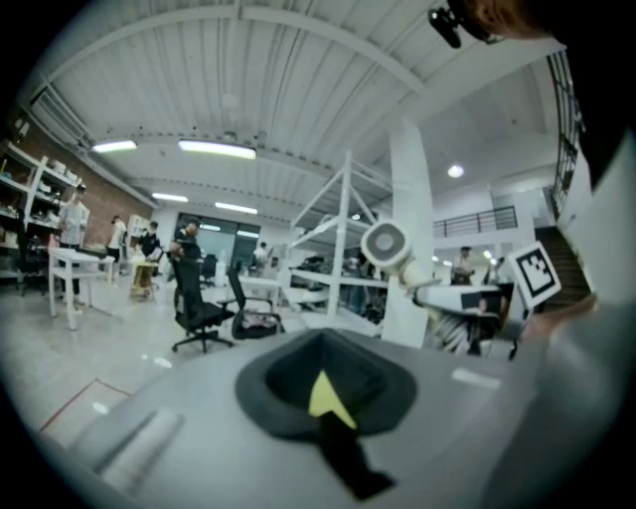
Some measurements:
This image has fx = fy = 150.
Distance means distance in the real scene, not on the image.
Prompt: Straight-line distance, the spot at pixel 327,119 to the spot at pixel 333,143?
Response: About 1.4 feet.

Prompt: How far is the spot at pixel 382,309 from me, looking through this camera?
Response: The depth is 5.2 feet.

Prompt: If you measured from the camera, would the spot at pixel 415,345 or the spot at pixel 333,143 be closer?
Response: The spot at pixel 415,345, it seems.

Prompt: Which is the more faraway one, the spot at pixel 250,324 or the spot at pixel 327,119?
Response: The more distant is the spot at pixel 327,119.

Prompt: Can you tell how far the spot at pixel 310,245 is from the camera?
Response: 6.9 feet from the camera.

